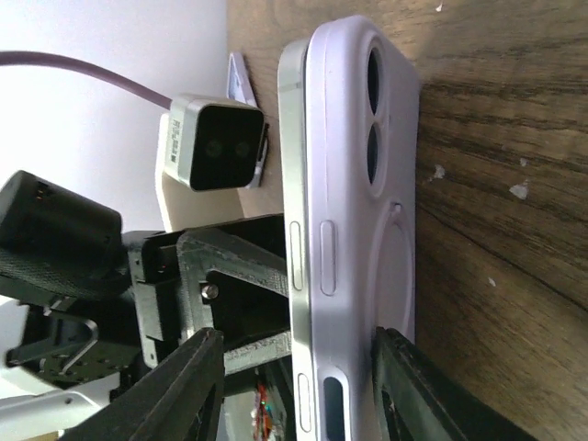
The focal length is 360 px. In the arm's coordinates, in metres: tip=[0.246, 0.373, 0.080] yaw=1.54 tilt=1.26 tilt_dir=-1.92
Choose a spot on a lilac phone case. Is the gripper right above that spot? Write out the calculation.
Lilac phone case: pixel (355, 230)
Where the gripper would land: (299, 349)
Error right in the image ~ 0.012 m
Error up in the image ~ 0.033 m
Image right, in the arm's axes = (cos(yaw), sin(yaw)) = (cos(1.54), sin(1.54)) = (0.031, 1.000)
Image up, in the arm's axes = (-sin(yaw), cos(yaw)) = (-1.000, 0.031)
Move = error right * image right + error up * image up = 0.012 * (0.031, 1.000) + 0.033 * (-1.000, 0.031) = (-0.033, 0.013) m
Target = tip + move = (0.246, 0.373) + (-0.033, 0.013) = (0.213, 0.386) m
Distance to move = sqrt((-0.033)**2 + 0.013**2) = 0.035 m
Lined up (within 0.02 m)? 0.035 >= 0.02, so no
